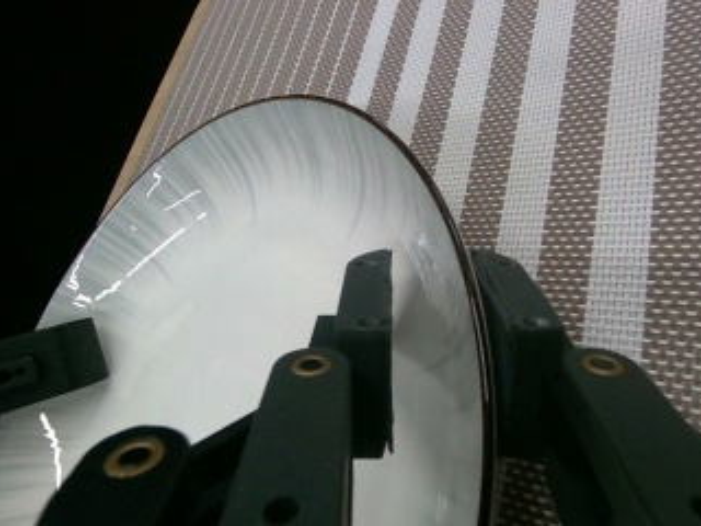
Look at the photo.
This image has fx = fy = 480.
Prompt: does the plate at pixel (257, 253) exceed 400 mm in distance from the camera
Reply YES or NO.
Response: NO

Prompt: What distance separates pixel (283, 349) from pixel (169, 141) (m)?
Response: 0.168 m

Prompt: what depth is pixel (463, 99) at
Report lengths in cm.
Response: 13.8 cm

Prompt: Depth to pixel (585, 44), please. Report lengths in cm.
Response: 11.9 cm

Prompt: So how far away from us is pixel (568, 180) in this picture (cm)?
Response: 10.8 cm

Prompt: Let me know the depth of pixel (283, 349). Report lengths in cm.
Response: 13.1 cm

